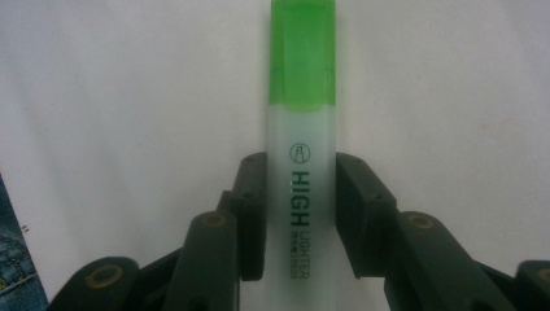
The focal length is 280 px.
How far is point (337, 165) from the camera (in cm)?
8.5
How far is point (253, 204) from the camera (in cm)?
6.8
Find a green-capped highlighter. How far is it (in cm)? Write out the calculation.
Location: (298, 279)
Endpoints: (267, 154), (333, 156)
Apparent size = √((333 − 267)² + (156 − 154)²) = 66 px
Real size ≈ 2.0 cm
Distance = focal length × real size / apparent size = 280 × 2.0 / 66 = 8.5 cm
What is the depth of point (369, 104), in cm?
11.9
